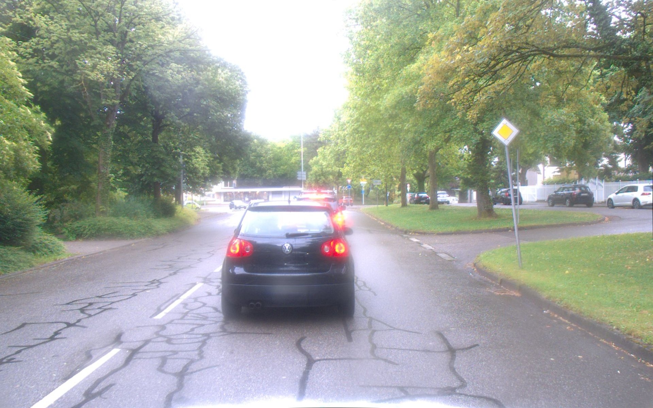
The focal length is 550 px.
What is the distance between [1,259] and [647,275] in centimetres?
1342

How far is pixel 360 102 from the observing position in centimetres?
3737

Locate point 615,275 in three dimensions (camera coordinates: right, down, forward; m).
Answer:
(4.98, 1.26, 9.63)

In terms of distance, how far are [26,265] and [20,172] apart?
233 cm

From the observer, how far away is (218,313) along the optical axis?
7.49m

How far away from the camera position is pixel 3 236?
13638 millimetres

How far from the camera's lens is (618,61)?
12661mm

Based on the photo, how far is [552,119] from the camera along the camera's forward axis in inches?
849

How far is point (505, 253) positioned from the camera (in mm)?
13246

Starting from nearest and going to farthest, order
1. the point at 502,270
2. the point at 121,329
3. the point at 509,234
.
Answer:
1. the point at 121,329
2. the point at 502,270
3. the point at 509,234

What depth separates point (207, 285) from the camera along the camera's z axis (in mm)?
9825

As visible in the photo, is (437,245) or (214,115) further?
(214,115)

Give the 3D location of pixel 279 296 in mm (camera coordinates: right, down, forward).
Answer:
(-616, 1066, 6417)

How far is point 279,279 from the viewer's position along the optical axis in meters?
6.46

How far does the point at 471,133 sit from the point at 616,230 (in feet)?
21.9

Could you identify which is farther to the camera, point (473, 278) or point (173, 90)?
point (173, 90)

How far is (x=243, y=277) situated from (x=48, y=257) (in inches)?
448

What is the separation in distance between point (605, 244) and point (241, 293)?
10.7 meters

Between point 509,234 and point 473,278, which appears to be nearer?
point 473,278

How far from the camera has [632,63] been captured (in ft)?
40.9

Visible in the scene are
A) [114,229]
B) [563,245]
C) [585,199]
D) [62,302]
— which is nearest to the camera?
[62,302]

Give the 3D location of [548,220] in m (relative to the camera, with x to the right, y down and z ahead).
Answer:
(8.94, 0.77, 22.72)

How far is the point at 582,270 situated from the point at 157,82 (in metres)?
22.7
